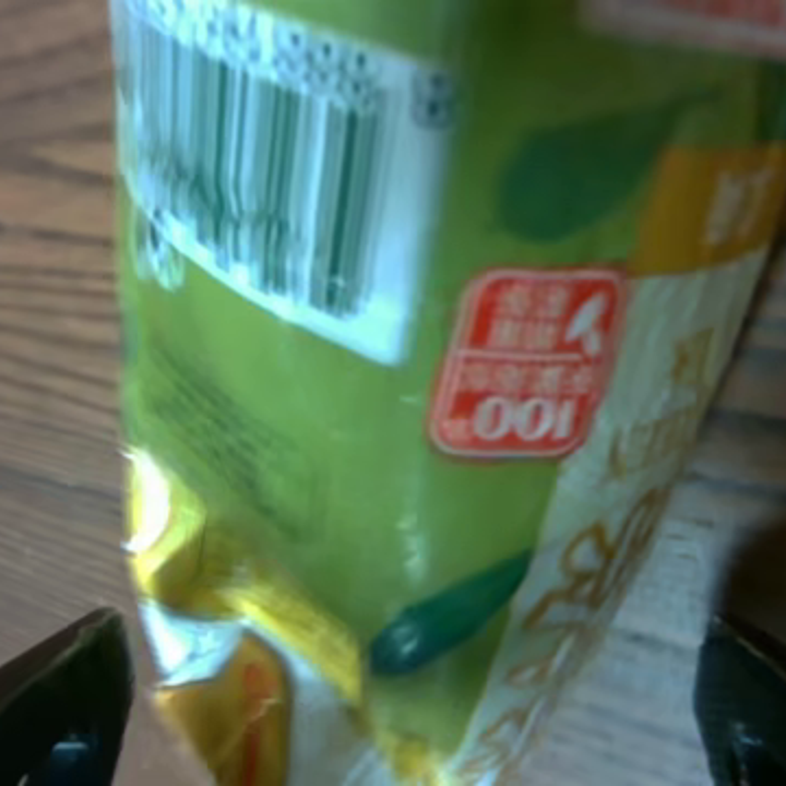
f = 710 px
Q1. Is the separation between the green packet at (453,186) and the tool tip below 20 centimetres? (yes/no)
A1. Yes.

